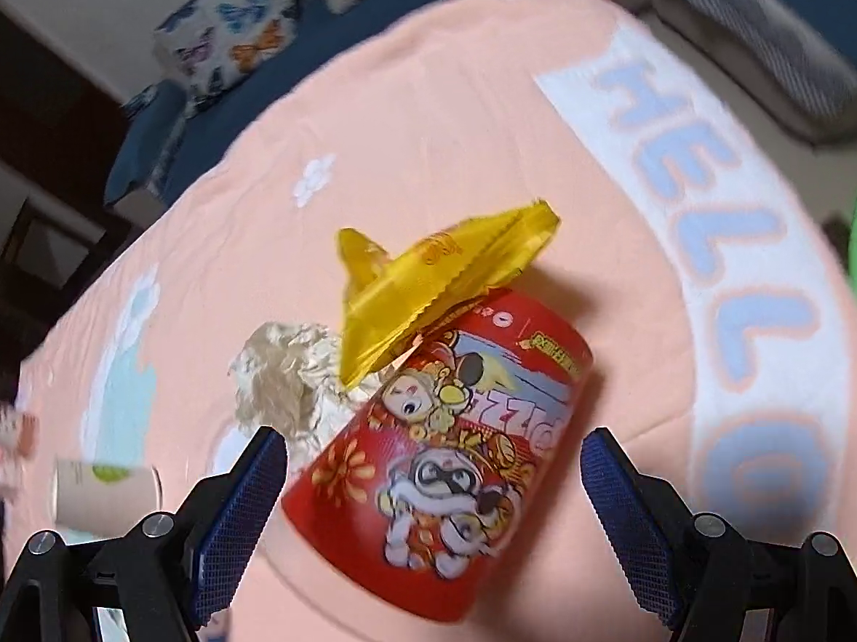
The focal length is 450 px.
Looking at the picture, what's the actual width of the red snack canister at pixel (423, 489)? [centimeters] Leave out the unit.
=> 6.0
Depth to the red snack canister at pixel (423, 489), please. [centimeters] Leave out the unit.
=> 12.2
